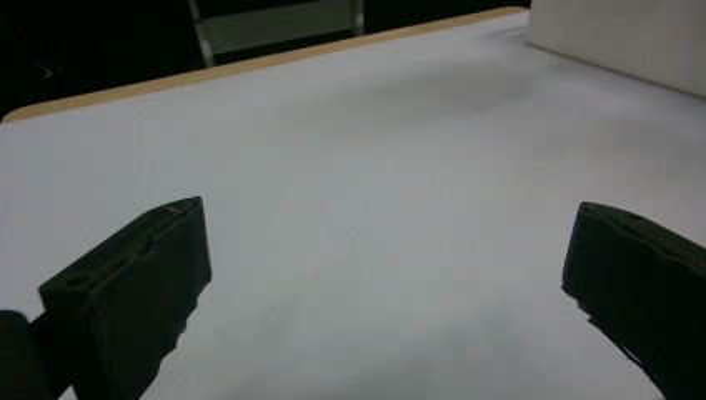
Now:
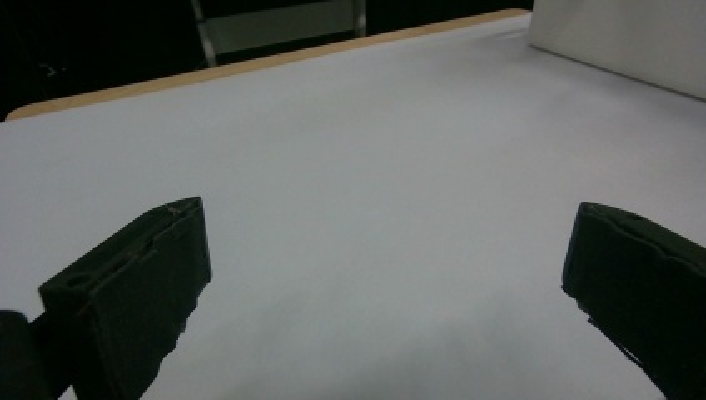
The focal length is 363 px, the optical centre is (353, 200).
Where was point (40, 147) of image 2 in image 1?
[38, 149]
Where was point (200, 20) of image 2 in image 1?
[197, 20]
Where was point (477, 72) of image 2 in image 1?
[475, 71]
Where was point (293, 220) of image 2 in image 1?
[292, 221]
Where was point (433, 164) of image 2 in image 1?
[432, 163]
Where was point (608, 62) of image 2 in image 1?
[607, 60]
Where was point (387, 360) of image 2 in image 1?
[387, 362]
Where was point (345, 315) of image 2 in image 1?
[345, 317]
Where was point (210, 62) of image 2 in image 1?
[208, 62]
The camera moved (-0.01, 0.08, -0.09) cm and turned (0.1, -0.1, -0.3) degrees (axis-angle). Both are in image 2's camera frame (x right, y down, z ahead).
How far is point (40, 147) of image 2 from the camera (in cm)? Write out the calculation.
Match in image 1: (38, 149)
Lens distortion: small
With the camera's turn undone = (38, 149) rotated by (-0.1, 0.1, 0.3) degrees = (39, 148)
Disparity in x = 39 − 40 = -1 px, too small to triangulate
Depth ≈ 29.8 cm
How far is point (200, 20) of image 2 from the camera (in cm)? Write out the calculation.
Match in image 1: (197, 20)
Lens distortion: small
With the camera's turn undone = (197, 20) rotated by (-0.1, 0.1, 0.3) degrees = (199, 20)
Disparity in x = 199 − 200 = -1 px, too small to triangulate
Depth ≈ 149.9 cm
